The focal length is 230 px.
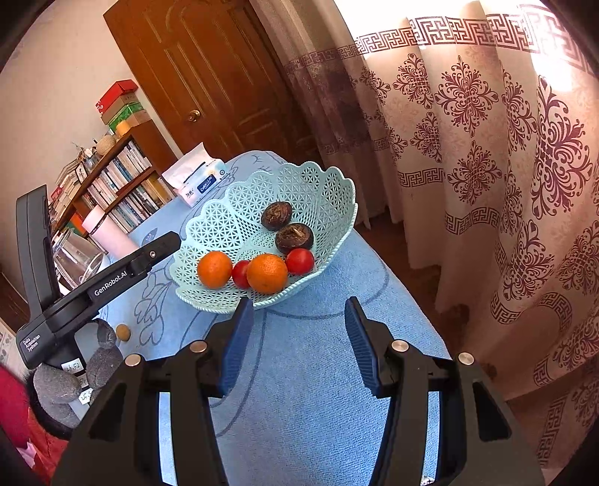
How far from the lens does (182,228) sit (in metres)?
0.420

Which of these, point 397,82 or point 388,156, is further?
point 388,156

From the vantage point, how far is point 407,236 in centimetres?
76.5

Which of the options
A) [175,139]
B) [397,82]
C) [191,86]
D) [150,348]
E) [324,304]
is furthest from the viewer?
[175,139]

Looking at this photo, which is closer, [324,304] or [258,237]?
[324,304]

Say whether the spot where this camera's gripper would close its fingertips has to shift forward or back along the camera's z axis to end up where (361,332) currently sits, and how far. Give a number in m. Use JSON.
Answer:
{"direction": "back", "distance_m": 0.042}

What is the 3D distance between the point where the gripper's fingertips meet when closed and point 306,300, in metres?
0.077

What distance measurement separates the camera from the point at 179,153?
48.10 inches

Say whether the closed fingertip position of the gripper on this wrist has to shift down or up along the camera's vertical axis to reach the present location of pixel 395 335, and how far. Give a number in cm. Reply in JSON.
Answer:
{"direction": "down", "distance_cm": 2.9}

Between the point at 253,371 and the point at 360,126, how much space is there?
3.045 ft

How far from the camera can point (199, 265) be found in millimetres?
223

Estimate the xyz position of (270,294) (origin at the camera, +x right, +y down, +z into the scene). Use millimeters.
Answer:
(-26, 48, 221)

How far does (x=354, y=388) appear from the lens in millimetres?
130

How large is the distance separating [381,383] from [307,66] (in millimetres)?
938

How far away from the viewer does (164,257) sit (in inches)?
6.73

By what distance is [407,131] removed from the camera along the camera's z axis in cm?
49.3

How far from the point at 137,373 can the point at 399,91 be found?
24.66 inches

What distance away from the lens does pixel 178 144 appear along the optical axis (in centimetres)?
118.2

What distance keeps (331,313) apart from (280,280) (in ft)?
0.181

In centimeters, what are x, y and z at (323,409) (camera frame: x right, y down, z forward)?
(1.8, 11.2, 12.6)

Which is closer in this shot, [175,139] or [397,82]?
[397,82]

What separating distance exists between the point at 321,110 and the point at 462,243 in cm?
71.2

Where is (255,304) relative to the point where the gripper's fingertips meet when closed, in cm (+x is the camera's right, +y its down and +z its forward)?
(-3.1, 0.6, 3.0)

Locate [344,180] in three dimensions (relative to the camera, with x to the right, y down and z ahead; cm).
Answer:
(4.8, -6.6, 22.4)

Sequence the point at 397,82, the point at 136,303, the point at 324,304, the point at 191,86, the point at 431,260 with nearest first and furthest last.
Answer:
the point at 324,304 → the point at 136,303 → the point at 397,82 → the point at 431,260 → the point at 191,86

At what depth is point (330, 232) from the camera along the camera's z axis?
0.240 meters

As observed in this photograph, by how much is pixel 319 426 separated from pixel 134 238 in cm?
64.7
